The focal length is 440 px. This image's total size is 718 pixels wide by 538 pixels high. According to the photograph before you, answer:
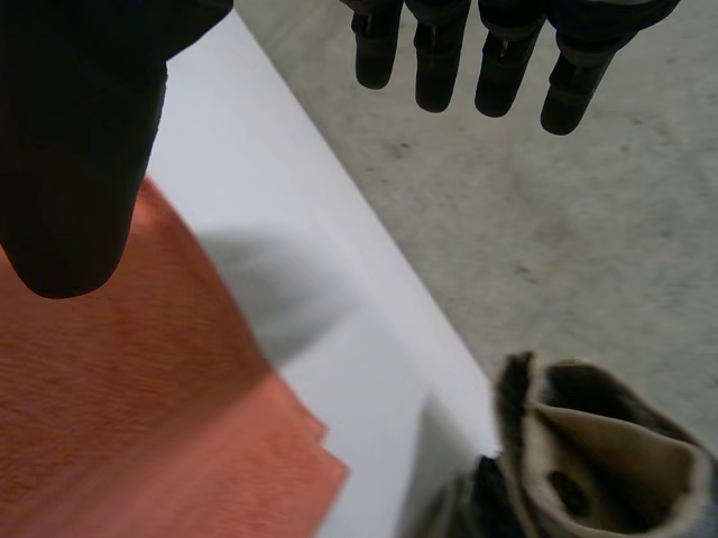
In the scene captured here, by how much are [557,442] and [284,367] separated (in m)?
0.14

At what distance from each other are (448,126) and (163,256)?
15.82 inches

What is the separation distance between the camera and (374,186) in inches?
21.73

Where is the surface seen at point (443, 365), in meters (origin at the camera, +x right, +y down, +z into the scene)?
(0.087, 0.099, 0.433)

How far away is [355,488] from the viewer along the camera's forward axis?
227 mm

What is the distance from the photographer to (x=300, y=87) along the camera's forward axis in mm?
561

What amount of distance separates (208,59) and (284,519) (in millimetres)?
380

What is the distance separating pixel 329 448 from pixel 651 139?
17.46 inches

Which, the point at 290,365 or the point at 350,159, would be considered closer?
the point at 290,365

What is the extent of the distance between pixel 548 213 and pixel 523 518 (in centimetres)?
38.3

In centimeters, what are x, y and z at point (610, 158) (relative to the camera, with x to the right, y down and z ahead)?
(26.9, -11.2, 46.0)

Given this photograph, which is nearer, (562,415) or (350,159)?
(562,415)

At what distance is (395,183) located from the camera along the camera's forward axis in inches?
21.36

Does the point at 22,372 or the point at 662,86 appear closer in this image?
the point at 22,372

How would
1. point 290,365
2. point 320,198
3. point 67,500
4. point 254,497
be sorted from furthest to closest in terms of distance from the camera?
point 320,198 → point 290,365 → point 254,497 → point 67,500

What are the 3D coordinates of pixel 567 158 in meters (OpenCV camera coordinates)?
(0.229, -0.115, 0.474)

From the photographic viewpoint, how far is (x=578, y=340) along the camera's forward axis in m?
0.50

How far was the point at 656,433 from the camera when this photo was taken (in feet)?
0.54

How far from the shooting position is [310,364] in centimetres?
25.4

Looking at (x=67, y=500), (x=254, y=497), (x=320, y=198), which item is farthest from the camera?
(x=320, y=198)

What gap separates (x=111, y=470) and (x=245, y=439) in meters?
0.06

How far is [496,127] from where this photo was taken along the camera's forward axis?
1.614 feet

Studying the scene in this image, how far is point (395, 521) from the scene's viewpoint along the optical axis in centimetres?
23.6
